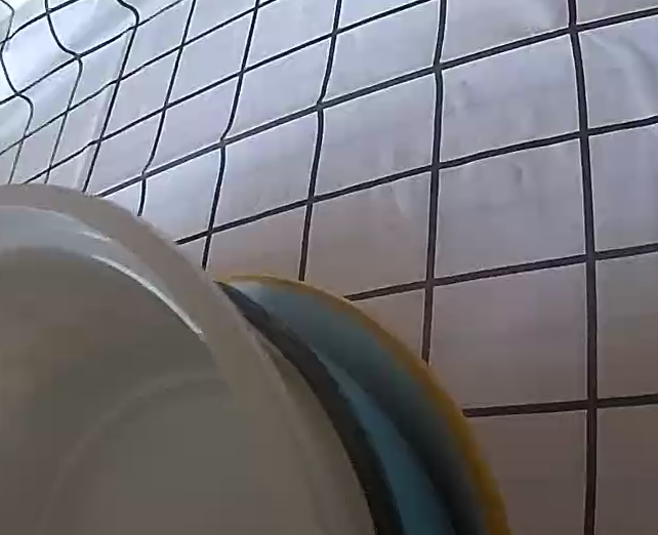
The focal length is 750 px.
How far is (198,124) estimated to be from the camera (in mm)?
328

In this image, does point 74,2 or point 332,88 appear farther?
point 74,2

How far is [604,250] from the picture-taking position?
19.1 centimetres

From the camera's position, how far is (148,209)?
326 mm

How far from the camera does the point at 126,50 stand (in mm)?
408

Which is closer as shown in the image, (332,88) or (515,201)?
(515,201)

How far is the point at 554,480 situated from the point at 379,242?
0.095m

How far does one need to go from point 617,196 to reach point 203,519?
0.134 meters

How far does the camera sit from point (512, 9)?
24.6 cm

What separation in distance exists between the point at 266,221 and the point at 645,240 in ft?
0.443

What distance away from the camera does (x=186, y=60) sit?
359 mm

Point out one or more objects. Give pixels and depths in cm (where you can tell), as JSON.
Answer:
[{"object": "yellow plate", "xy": [488, 519]}, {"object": "white bowl", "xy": [52, 439], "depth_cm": 14.6}]

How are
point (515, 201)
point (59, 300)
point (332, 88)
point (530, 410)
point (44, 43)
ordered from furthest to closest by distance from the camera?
point (44, 43) → point (332, 88) → point (515, 201) → point (530, 410) → point (59, 300)

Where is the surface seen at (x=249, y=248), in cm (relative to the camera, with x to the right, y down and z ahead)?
(-2.8, -0.7, 27.4)

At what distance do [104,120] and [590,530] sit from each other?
0.319 m

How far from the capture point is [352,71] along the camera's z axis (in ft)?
0.922

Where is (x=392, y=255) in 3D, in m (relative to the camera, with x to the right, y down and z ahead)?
(0.019, -0.004, 0.233)

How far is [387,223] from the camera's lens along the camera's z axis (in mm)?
239
